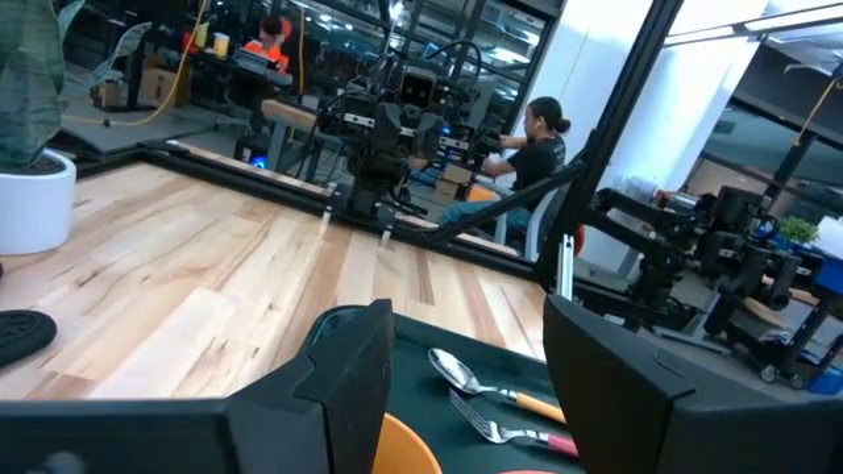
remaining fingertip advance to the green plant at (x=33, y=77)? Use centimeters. ~25.2 centimeters
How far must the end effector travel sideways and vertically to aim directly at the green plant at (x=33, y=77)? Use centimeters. left by 31.3 centimeters, then up by 6.3 centimeters
